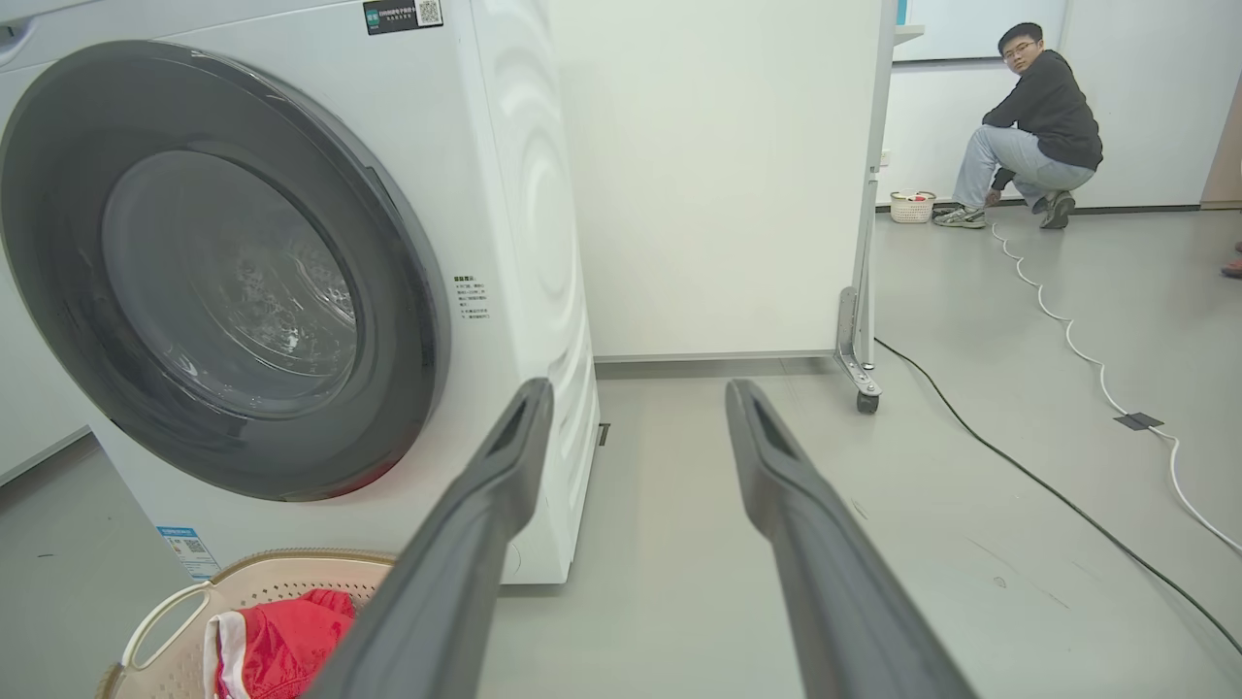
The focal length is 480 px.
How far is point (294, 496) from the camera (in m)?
0.542
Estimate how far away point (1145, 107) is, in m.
2.024
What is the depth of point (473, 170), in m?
0.417
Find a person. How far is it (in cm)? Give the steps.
Pixel: (1038, 117)
Edge pixels: (981, 122), (1098, 165)
Apparent span = √((1098 − 981)² + (165 − 122)²) = 125 px
Actual span ≈ 47.4 cm
Distance from the camera = focal length × actual span / apparent span = 480 × 47.4 / 125 = 182.0 cm
